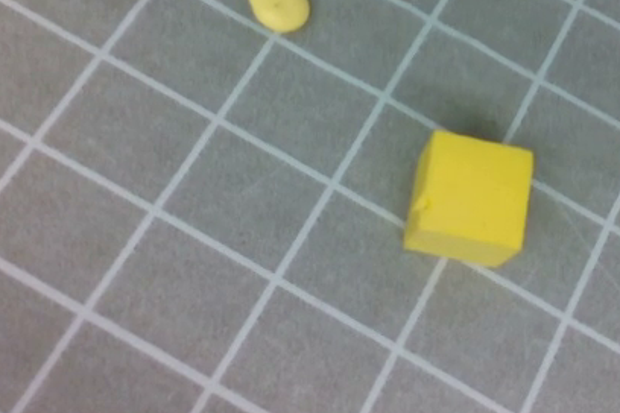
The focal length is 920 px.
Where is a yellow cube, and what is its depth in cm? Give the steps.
Location: (467, 198)
Opposite edges: (414, 188), (528, 213)
Size in pixels = √((528 - 414)² + (213 - 188)²) = 117 px
Physical size ≈ 4.0 cm
Distance from the camera = focal length · physical size / size in pixels = 920 · 4.0 / 117 = 31.5 cm
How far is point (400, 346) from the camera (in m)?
0.324
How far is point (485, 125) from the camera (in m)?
0.359
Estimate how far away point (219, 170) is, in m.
0.335
